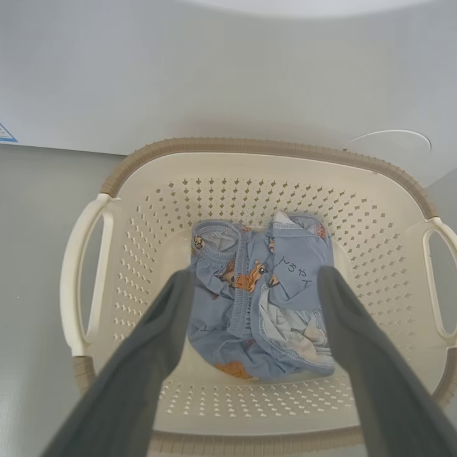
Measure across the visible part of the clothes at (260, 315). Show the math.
Real size ~ 15.0 cm
Edges: (260, 231), (261, 381)
Size in the image = sqrt((261 - 260)**2 + (381 - 231)**2) = 150 px
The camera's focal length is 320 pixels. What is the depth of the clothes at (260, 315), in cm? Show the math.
Distance = focal length * real size / size in the image = 320 * 15.0 / 150 = 32.0 cm
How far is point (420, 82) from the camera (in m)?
0.244
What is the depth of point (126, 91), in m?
0.257
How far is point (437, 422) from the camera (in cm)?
5.4
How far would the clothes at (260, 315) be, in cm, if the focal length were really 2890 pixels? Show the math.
Distance = focal length * real size / size in the image = 2890 * 15.0 / 150 = 289.0 cm
